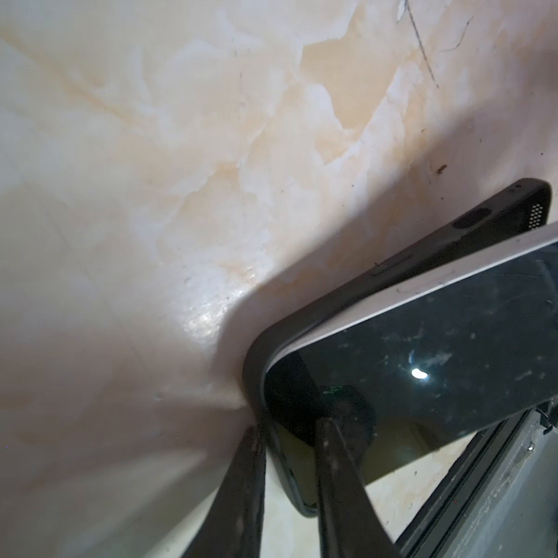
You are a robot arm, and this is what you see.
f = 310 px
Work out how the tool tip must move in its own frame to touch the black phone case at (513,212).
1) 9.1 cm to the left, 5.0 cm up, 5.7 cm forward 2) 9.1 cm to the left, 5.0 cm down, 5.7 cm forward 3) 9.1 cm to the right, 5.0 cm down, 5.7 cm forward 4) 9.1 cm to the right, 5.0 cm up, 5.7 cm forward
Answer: 4) 9.1 cm to the right, 5.0 cm up, 5.7 cm forward
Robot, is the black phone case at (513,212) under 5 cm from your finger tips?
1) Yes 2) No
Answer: 2) No
